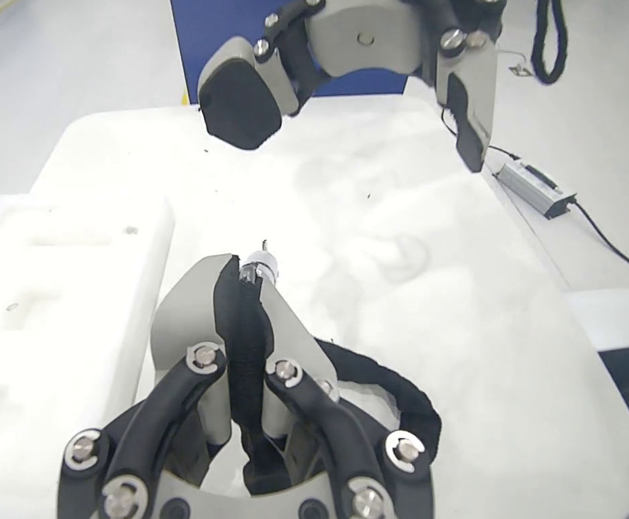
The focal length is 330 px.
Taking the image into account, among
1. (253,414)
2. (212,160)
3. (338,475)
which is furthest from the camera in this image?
(212,160)

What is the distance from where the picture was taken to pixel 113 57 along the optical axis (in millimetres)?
2083

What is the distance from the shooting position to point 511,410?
0.871ft

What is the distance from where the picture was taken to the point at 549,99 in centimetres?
203.8

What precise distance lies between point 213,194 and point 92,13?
12.070ft

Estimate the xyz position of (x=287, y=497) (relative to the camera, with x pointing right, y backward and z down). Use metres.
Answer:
(-0.005, -0.057, 0.045)

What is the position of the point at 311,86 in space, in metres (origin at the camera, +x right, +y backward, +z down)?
(-0.002, -0.196, -0.099)

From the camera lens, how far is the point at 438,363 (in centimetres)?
28.4

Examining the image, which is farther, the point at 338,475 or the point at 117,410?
the point at 117,410

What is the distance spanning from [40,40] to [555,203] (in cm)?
360.0

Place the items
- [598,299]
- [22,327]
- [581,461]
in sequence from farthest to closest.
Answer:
1. [598,299]
2. [581,461]
3. [22,327]

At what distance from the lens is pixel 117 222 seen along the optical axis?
30.5cm

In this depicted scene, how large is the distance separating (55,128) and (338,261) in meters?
1.951

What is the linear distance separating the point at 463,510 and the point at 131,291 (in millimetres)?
290

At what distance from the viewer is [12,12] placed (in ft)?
9.185

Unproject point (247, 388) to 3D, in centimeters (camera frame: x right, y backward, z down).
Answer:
(-2.2, -10.5, 4.4)

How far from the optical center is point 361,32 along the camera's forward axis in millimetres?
168

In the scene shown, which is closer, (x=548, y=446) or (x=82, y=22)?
(x=548, y=446)

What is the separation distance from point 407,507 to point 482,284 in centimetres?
31.8

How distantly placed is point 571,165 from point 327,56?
73.92 inches

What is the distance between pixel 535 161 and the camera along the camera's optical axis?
162.4cm

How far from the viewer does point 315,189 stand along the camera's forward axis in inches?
16.40

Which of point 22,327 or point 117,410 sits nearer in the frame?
point 117,410
